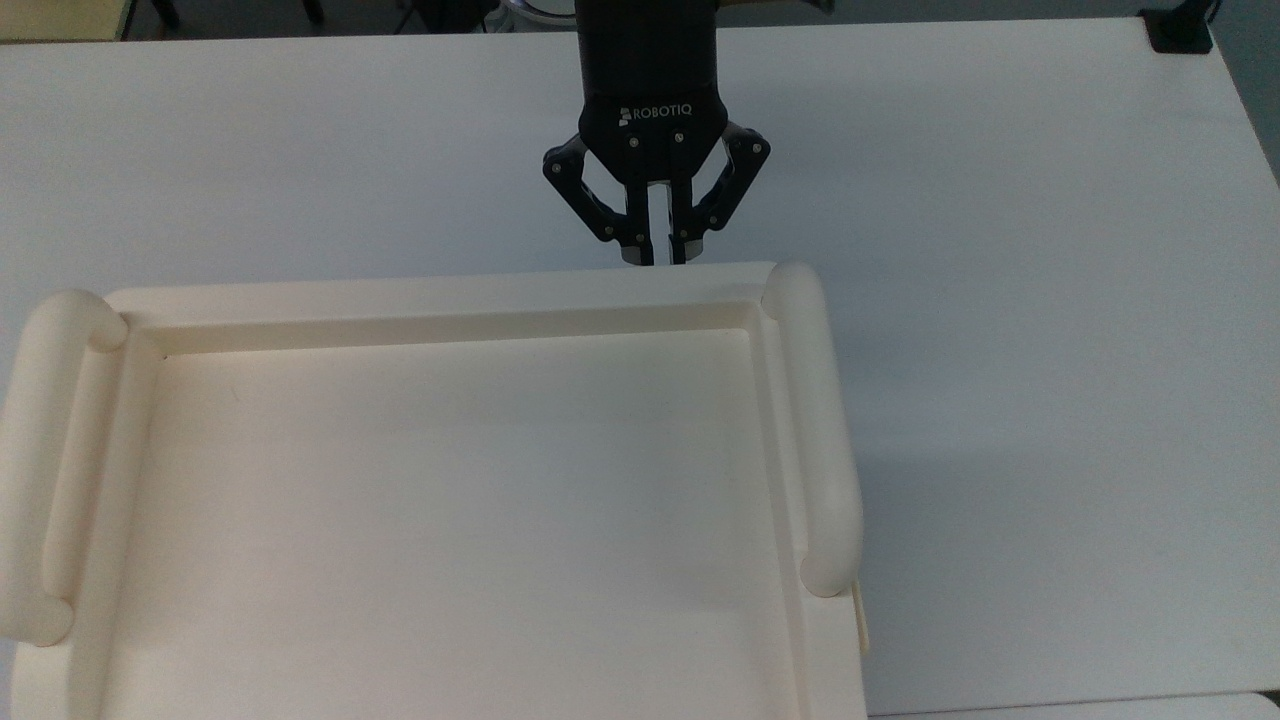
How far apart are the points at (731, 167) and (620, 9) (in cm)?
11.2
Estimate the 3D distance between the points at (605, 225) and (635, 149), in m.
0.05
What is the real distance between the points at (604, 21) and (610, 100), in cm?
4.5
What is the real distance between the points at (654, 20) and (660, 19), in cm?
0.3
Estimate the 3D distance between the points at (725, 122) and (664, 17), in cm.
7.4
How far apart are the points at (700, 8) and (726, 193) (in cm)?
10.4
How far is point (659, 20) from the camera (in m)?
0.45
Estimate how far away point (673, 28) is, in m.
0.45
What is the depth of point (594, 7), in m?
0.45
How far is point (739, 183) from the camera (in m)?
0.51
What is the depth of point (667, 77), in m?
0.46
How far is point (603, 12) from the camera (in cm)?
45.1
